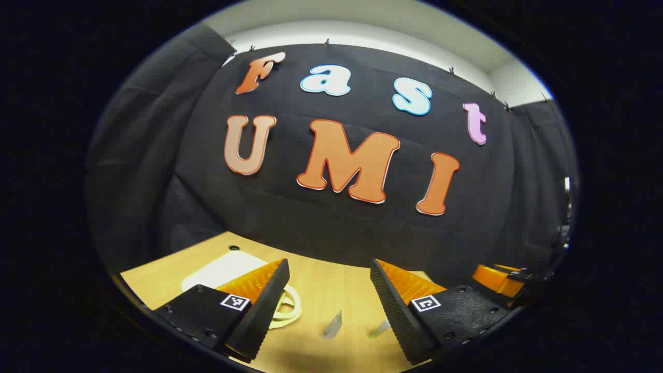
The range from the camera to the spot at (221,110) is 0.747 m.
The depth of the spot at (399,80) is 0.617 m.
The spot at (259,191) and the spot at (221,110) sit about 0.650 m from each other.
